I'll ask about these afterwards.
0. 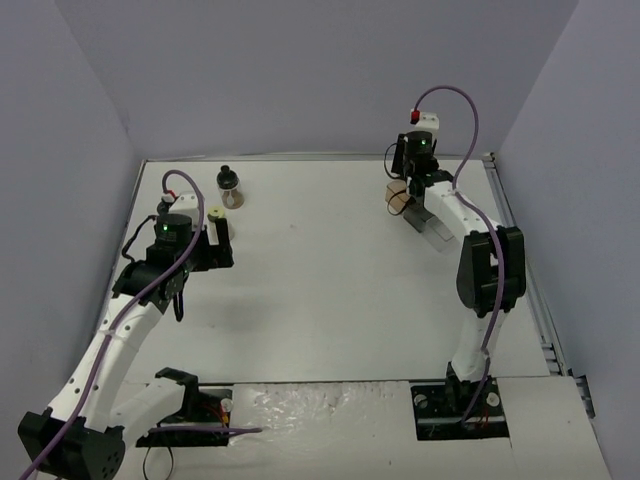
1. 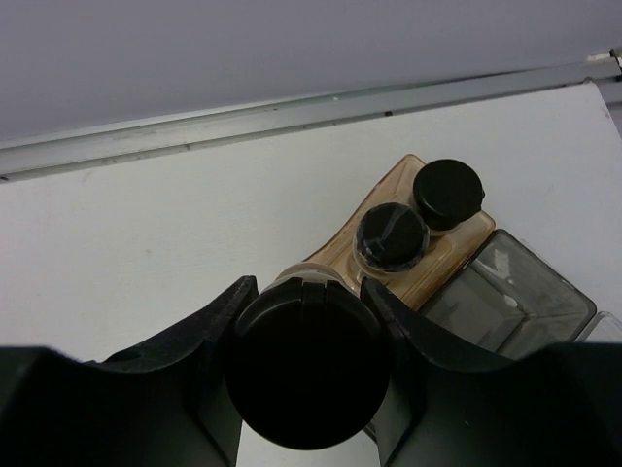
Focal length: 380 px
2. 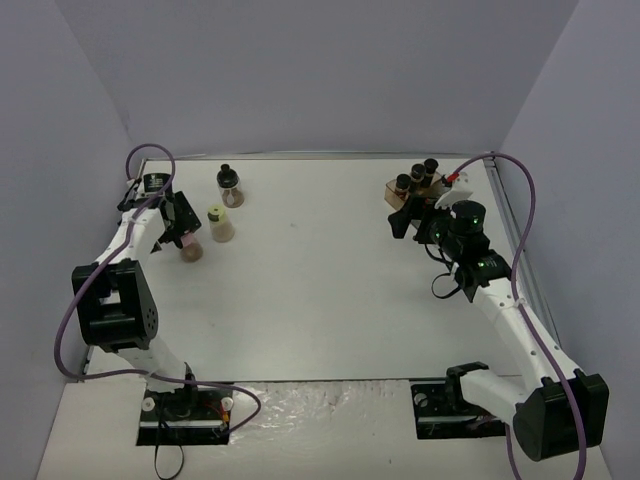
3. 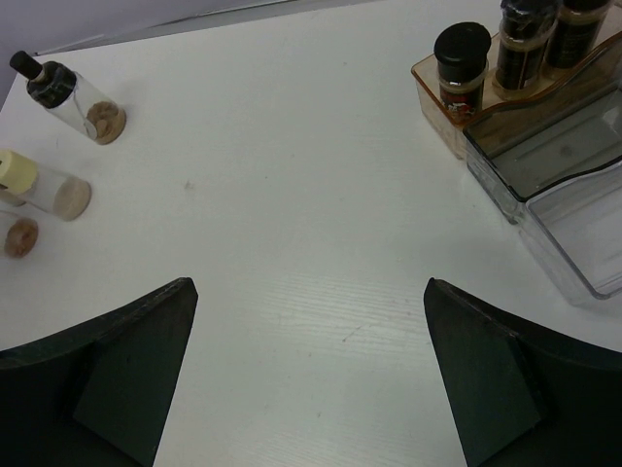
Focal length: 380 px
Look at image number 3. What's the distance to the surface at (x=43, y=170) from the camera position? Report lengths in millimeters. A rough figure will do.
484 millimetres
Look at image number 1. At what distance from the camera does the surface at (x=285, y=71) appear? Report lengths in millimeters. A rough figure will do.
337 millimetres
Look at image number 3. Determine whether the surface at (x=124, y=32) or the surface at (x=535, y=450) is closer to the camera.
the surface at (x=535, y=450)
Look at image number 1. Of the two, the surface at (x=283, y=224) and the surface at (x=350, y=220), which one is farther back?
the surface at (x=283, y=224)
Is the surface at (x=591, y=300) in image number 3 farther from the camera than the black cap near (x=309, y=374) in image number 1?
yes
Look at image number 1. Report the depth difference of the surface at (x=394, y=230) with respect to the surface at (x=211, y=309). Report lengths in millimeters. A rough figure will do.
107 millimetres
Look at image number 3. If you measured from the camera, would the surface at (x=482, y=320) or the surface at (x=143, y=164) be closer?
the surface at (x=482, y=320)
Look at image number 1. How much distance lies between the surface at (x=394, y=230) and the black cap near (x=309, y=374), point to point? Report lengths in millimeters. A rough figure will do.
135 millimetres
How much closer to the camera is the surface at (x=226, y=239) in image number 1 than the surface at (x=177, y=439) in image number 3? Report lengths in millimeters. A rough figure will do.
49 millimetres
